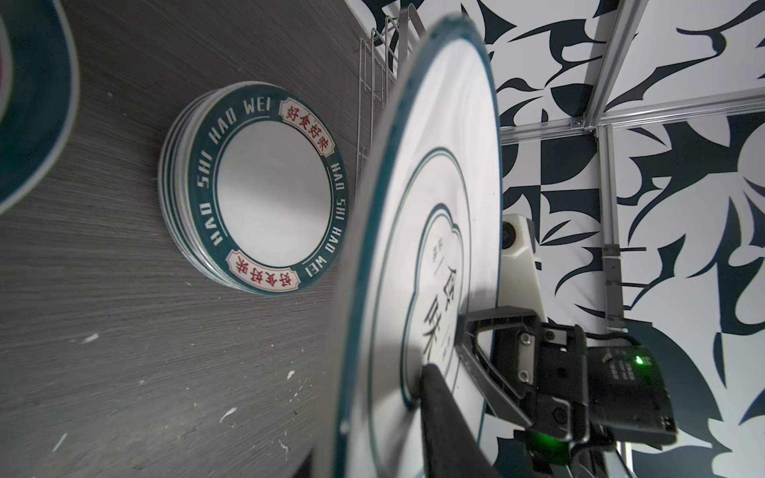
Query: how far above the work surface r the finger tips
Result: ~21.6cm
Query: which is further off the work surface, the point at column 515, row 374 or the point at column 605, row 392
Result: the point at column 605, row 392
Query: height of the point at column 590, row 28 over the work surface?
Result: ~35.9cm
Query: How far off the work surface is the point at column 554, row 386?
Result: ~27.4cm
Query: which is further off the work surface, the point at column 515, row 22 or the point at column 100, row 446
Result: the point at column 515, row 22
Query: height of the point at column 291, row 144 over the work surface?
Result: ~3.5cm
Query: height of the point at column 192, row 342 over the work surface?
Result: ~0.0cm
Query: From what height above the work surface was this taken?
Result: ~25.9cm
